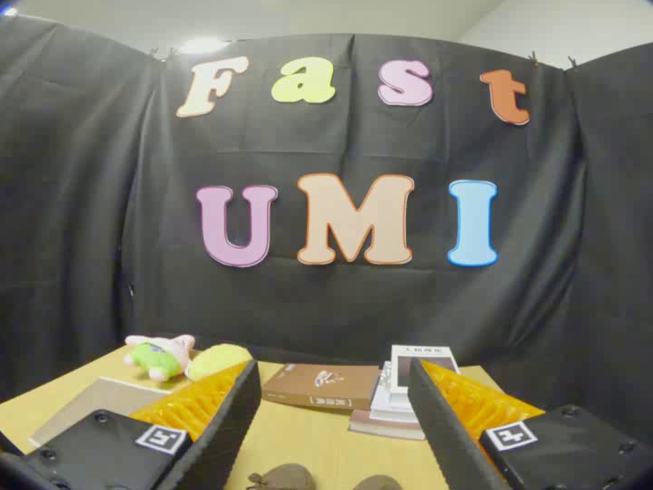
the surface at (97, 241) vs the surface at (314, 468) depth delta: 0.58 meters
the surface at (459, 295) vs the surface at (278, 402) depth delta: 0.28 meters
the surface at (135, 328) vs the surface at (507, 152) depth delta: 0.20 meters
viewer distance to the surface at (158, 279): 1.09 meters
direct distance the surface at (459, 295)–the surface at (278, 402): 0.68 meters
